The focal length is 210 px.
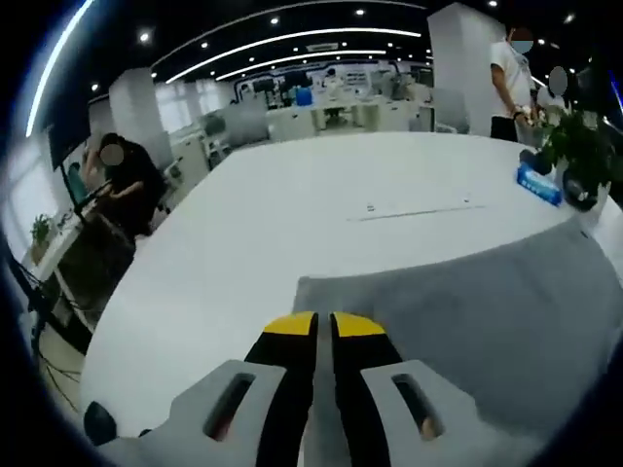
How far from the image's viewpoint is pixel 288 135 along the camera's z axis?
2222 mm

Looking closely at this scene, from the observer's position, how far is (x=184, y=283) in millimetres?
249

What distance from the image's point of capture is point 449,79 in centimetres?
220.3

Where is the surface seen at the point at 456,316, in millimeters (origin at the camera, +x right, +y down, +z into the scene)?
(142, 95, 166)

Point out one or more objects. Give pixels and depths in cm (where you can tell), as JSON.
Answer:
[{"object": "grey towel", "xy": [478, 311], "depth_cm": 16.2}, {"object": "plant", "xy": [579, 146]}, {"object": "white table", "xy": [292, 214], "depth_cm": 35.7}]

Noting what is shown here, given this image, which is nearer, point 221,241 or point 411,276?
point 411,276

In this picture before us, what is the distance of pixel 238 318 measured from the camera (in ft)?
0.66

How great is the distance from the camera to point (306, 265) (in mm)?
259

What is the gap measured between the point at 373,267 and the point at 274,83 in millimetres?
5812

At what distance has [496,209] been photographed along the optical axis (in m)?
0.29

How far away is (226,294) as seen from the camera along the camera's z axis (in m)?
0.23

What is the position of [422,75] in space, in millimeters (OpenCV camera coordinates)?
(2717, -3957, 3869)

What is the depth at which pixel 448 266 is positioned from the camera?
22.1 centimetres

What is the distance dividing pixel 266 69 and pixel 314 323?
6.31m

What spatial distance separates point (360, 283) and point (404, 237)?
10.1cm

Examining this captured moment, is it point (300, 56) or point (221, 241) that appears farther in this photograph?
point (300, 56)

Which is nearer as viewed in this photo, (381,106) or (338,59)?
(381,106)

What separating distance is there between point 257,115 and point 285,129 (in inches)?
16.88
